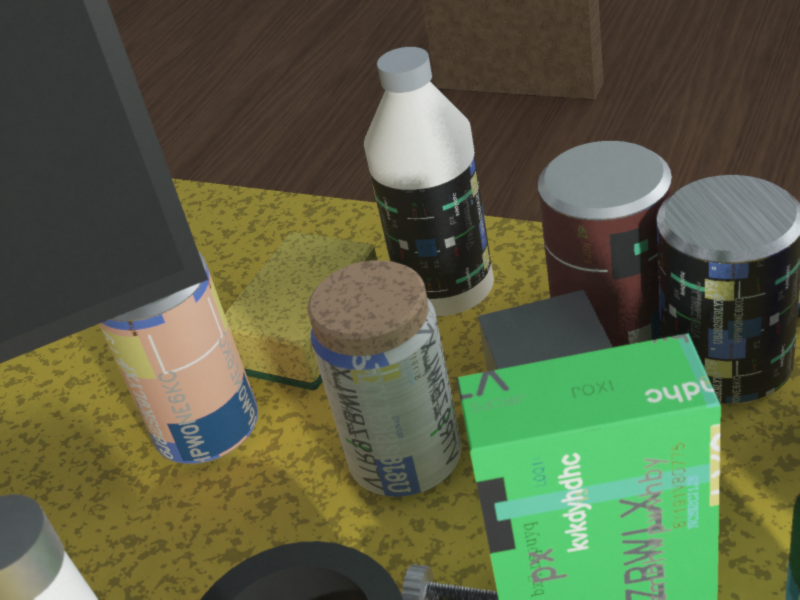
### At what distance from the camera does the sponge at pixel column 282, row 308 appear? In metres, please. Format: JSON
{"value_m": 0.696}

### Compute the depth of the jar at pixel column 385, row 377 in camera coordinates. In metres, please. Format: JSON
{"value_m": 0.551}

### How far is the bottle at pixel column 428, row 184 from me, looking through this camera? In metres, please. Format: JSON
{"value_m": 0.660}

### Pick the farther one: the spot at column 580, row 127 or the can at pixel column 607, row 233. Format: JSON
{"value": "spot at column 580, row 127"}

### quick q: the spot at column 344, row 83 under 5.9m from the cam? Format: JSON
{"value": true}

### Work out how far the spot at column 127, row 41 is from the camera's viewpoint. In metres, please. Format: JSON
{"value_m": 2.829}

